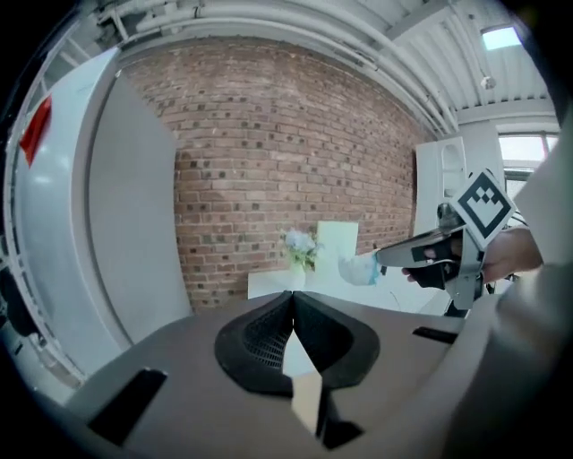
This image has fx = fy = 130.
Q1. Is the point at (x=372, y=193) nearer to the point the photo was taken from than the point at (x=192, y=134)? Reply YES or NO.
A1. NO

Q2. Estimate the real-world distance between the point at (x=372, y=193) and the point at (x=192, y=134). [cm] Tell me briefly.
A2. Roughly 129.5 cm.

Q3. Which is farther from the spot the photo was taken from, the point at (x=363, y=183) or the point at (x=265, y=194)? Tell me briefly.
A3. Farther: the point at (x=363, y=183)

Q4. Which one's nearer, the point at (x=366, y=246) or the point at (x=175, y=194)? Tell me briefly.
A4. The point at (x=175, y=194) is nearer.

